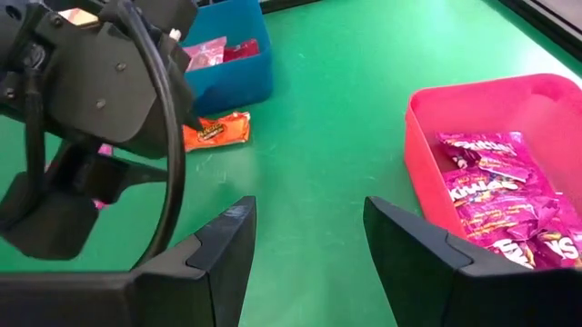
- Image-frame direction for moving the dark blue bin at pixel 231,84 into line with the gripper: left or right?
A. left
B. right
- B
- how far and which way, in camera directions (left/right, up/down, forward/back), is the pink bin at pixel 530,104 from the orange packet at pixel 227,131?
A. right 26.8 centimeters / up 1.7 centimeters / back 5.8 centimeters
B. left 26.8 centimeters / up 1.7 centimeters / back 5.8 centimeters
- A
